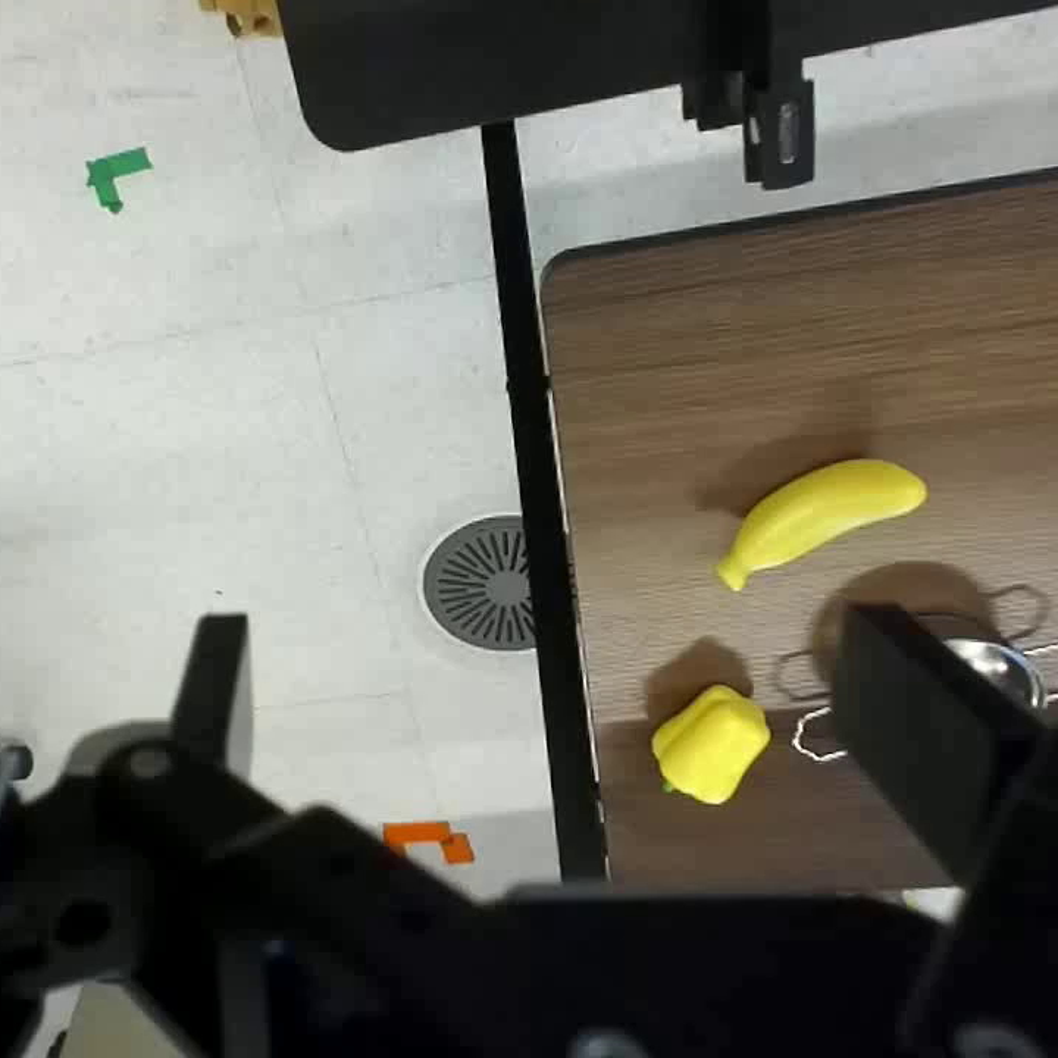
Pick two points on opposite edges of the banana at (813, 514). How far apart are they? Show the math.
Physical span ≈ 3.5 cm
Edges: (797, 478), (826, 542)
Span in pixels = sqrt((826 - 797)^2 + (542 - 478)^2) = 70 px
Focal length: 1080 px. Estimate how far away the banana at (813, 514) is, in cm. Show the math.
Depth = focal length * physical span / span in pixels = 1080 * 3.5 / 70 = 54.0 cm
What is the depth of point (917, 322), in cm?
48.7
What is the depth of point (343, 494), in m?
1.449
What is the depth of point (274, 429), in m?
1.401
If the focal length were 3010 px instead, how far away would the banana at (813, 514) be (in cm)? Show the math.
Depth = focal length * physical span / span in pixels = 3010 * 3.5 / 70 = 150.5 cm
